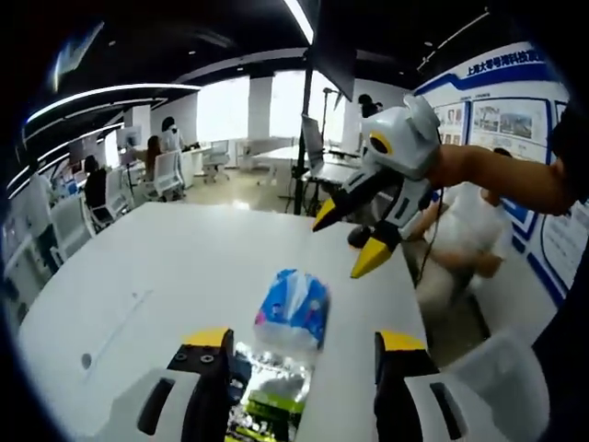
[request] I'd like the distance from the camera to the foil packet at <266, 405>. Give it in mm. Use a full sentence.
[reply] Along the camera's viewing axis, the foil packet at <266, 405> is 183 millimeters out.
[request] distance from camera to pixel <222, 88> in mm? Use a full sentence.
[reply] The camera sees pixel <222, 88> at a depth of 3310 millimeters.
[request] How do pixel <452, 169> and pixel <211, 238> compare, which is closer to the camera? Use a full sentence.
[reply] Of pixel <452, 169> and pixel <211, 238>, the camera is closer to pixel <452, 169>.
